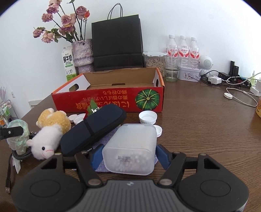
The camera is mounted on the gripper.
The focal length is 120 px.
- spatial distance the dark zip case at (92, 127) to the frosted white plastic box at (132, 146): 106mm
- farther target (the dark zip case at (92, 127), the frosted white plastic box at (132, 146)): The dark zip case
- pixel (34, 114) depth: 368mm
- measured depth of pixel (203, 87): 444mm
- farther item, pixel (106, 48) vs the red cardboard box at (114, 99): Pixel (106, 48)
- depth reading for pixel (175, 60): 496mm
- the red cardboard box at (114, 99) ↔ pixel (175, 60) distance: 392mm
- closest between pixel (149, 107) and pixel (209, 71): Pixel (149, 107)
